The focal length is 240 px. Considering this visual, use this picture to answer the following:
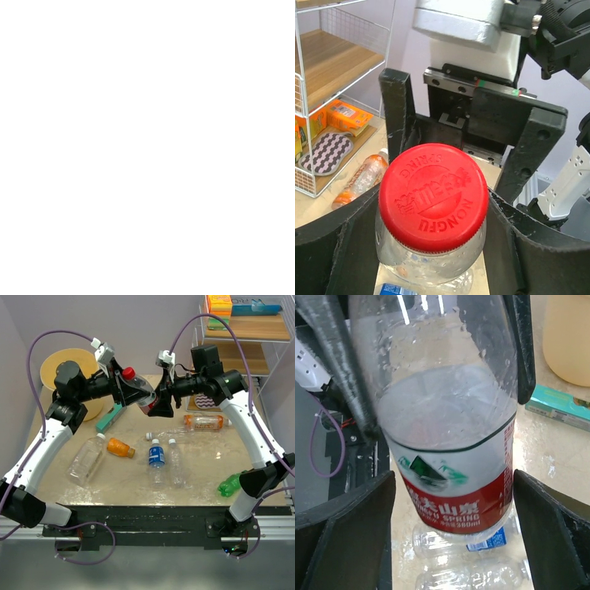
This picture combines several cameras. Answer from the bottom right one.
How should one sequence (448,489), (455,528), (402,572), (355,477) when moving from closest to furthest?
(448,489), (455,528), (402,572), (355,477)

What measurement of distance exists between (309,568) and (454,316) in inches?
3.28

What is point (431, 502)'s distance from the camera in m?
0.109

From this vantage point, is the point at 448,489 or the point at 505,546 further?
the point at 505,546

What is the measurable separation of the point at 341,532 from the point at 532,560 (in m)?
0.083

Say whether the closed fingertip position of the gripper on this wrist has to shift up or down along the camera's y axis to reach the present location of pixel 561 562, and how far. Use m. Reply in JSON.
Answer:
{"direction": "down", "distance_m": 0.019}

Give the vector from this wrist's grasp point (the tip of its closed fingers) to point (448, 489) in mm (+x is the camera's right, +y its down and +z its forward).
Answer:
(-4, -1, -50)

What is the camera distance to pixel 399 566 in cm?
48.2

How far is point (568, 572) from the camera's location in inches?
2.81

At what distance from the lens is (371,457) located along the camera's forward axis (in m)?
0.580

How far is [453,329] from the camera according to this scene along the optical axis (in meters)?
0.074

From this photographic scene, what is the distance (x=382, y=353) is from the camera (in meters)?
0.074

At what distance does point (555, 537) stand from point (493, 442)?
0.040 m

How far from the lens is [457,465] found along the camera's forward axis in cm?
8.9

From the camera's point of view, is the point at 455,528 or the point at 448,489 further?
the point at 455,528

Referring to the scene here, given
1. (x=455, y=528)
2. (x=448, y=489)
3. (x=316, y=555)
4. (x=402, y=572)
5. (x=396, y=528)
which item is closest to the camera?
(x=316, y=555)

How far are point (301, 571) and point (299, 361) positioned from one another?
0.472 m

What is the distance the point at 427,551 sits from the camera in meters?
0.427

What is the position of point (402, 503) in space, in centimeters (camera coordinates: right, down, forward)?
(-8.5, 13.1, 52.5)

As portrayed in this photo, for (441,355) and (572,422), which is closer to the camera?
(441,355)

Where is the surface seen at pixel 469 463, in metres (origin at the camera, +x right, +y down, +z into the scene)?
(0.010, 0.008, 0.090)

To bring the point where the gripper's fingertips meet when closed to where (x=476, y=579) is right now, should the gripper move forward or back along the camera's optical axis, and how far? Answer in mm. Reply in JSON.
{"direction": "forward", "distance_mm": 289}

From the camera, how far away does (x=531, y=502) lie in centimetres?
10.8

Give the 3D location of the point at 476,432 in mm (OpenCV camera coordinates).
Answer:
(12, -3, 83)

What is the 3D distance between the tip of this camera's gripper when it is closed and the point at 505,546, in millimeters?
361

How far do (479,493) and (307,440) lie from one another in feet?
2.125

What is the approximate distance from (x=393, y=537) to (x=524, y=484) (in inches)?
17.65
